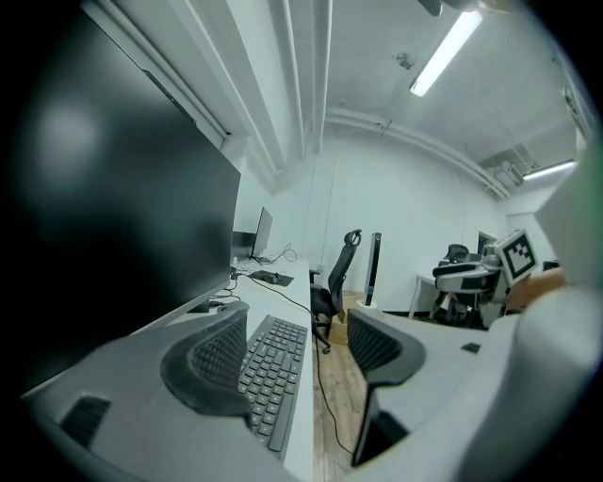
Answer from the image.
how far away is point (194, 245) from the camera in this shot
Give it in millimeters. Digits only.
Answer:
228
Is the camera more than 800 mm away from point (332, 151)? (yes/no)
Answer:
Yes
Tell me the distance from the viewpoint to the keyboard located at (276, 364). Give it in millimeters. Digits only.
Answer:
235
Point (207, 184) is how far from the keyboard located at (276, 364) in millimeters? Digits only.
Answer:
392
